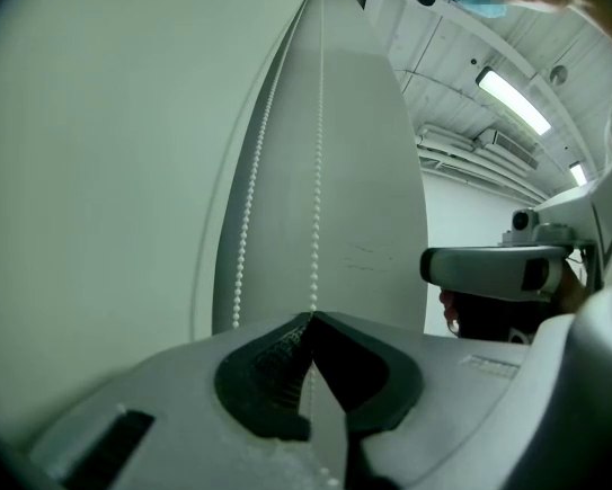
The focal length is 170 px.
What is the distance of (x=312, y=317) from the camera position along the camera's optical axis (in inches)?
3.94

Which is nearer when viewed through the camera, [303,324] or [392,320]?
[303,324]

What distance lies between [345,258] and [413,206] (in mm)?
95

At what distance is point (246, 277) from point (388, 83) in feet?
1.105

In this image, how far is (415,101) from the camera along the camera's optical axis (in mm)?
1189

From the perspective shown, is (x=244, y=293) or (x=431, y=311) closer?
(x=244, y=293)

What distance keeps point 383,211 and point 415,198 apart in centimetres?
4.4

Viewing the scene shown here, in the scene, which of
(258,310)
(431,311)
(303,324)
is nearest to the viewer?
(303,324)

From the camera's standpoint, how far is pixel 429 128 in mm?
1385

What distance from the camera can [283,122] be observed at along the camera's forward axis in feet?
0.545

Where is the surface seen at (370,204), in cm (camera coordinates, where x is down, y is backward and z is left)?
(-4.0, -16.1, -6.4)

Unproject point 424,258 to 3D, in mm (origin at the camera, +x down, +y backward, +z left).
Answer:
(10, -96, -75)

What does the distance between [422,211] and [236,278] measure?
20.2 cm

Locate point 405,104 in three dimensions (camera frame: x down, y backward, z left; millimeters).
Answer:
(-204, -180, -147)

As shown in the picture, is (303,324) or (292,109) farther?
(292,109)

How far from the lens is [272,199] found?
0.516ft

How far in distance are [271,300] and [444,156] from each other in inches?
91.07

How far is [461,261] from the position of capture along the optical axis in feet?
0.249

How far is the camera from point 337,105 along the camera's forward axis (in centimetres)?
17.3

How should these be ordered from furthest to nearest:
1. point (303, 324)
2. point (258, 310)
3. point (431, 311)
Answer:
1. point (431, 311)
2. point (258, 310)
3. point (303, 324)

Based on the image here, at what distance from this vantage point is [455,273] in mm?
79

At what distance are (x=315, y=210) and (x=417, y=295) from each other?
13.5 centimetres

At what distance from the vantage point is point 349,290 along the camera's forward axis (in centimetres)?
15.2
